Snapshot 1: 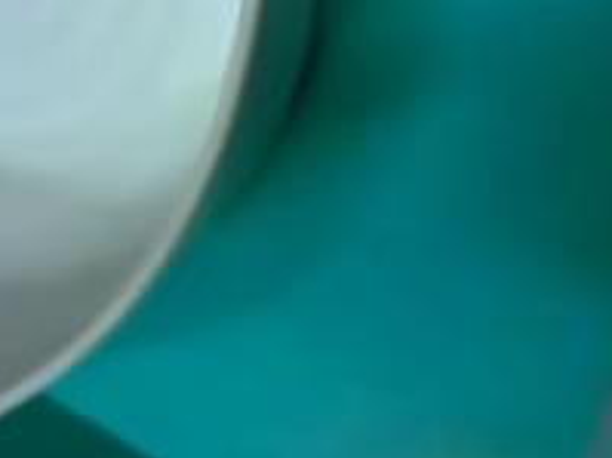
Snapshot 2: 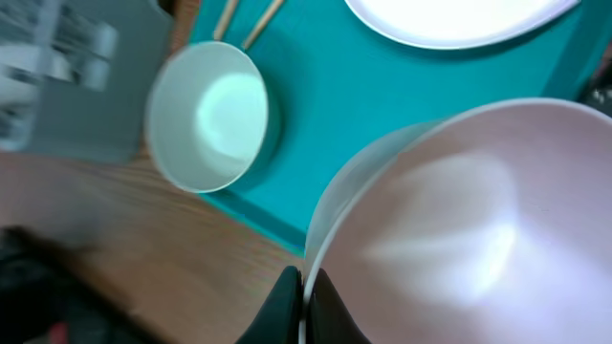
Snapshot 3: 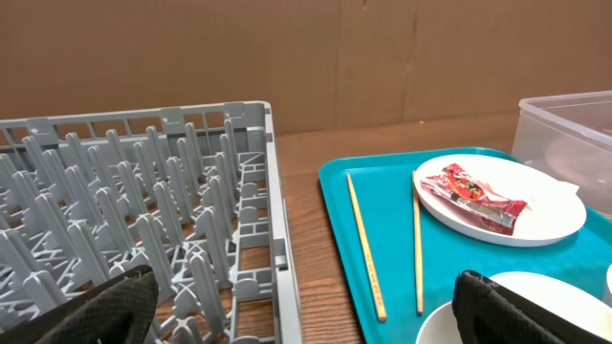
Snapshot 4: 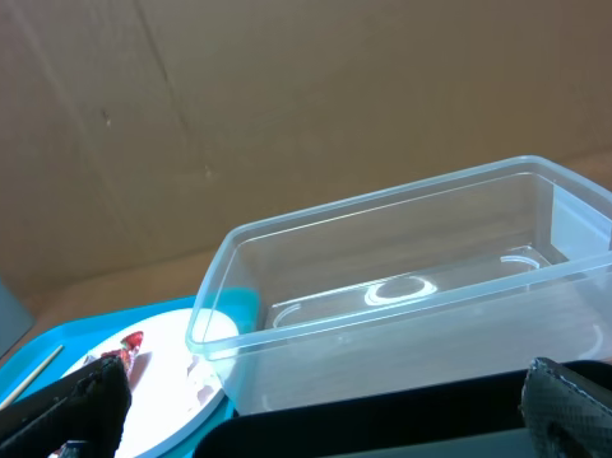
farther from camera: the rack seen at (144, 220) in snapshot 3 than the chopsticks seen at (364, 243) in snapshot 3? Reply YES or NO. NO
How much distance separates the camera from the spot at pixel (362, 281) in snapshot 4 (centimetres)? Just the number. 44.6
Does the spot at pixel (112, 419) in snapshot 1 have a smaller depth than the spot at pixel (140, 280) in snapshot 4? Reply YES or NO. YES
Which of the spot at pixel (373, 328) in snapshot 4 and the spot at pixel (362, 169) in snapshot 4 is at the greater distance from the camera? spot at pixel (362, 169) in snapshot 4
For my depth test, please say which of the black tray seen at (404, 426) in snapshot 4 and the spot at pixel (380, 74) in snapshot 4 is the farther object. spot at pixel (380, 74) in snapshot 4
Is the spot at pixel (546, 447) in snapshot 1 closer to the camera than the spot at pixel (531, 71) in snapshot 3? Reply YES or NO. YES
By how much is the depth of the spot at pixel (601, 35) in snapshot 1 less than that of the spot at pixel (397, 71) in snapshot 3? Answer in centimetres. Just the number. 47.1
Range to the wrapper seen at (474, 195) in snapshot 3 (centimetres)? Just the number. 38.2
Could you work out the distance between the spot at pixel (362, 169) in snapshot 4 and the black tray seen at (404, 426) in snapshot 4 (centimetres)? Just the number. 40.3
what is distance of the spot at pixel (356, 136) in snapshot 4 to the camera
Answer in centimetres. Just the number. 57.9
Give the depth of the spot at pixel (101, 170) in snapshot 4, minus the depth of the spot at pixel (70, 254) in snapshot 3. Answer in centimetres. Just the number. 29.0
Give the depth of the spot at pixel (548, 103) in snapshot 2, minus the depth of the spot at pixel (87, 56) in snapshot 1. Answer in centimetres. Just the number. -5.6
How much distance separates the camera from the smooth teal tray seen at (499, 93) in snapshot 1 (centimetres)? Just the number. 13.3
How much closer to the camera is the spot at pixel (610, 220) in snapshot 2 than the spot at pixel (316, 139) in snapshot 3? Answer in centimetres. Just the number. 48.7
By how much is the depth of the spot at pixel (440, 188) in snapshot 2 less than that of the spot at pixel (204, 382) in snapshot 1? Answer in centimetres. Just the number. 2.6
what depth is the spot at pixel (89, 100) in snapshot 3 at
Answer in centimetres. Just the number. 52.8
